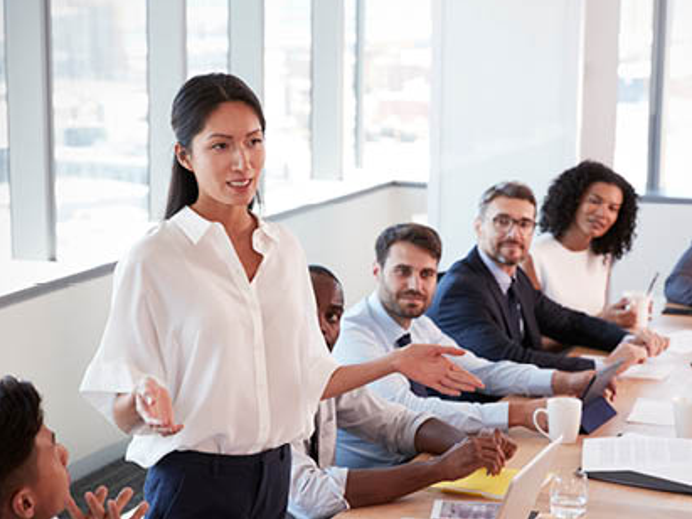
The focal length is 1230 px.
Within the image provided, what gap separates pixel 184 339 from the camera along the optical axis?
7.63ft

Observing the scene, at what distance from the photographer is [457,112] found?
21.4 feet

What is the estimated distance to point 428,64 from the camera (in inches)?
352

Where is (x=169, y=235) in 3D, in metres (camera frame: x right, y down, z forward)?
(-0.34, -0.05, 2.37)

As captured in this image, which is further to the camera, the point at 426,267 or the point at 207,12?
the point at 207,12

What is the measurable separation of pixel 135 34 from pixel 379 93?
320cm

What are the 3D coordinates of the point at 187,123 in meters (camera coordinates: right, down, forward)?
(-0.31, -0.27, 2.43)

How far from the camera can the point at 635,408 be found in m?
3.46

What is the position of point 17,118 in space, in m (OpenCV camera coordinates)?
(-1.35, -0.58, 5.14)

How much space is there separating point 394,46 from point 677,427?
20.1 feet

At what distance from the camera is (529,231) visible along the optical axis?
169 inches

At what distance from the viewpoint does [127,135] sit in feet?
19.8

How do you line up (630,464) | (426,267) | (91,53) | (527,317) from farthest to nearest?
(91,53)
(527,317)
(426,267)
(630,464)

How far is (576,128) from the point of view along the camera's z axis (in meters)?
6.39

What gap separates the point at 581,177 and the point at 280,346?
2.78 m

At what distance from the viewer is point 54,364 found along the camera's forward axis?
487 cm

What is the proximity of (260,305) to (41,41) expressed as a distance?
3.05 metres

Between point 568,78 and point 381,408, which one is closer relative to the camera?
point 381,408

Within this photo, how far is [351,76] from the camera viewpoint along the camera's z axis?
879cm

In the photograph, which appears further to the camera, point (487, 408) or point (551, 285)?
point (551, 285)

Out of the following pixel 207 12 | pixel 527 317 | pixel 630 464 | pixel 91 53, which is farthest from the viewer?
pixel 207 12

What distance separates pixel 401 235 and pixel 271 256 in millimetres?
1190

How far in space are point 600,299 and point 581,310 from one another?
0.19m
